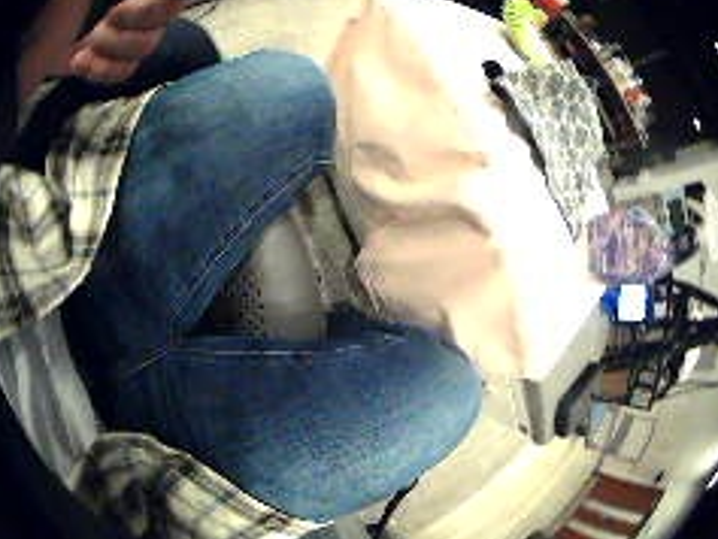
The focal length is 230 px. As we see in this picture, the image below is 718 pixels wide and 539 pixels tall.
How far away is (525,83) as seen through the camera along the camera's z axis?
7.09 inches

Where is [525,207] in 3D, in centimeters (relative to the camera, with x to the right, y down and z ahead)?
(19.4, -7.1, 22.1)

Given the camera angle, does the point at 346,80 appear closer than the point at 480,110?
No

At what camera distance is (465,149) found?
0.222 m

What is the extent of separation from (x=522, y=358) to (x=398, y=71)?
0.406 m

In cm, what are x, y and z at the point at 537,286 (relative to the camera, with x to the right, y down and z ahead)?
(21.2, 2.2, 22.6)

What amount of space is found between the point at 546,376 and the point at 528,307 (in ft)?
0.395

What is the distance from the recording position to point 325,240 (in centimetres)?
74.7

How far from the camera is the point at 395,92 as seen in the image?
25.4 cm

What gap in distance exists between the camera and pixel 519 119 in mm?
199

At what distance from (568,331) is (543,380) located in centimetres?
7.6

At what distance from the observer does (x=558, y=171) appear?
24.0 centimetres

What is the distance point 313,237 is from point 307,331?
0.477m

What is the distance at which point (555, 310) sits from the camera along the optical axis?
0.233m

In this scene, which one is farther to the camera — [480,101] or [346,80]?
[346,80]

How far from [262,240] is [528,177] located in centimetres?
35.1

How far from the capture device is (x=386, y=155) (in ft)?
1.026

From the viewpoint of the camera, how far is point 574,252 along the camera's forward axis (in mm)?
255

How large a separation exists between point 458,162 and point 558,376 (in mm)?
335

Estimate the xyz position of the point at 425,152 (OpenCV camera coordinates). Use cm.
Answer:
(8.4, -14.8, 26.1)
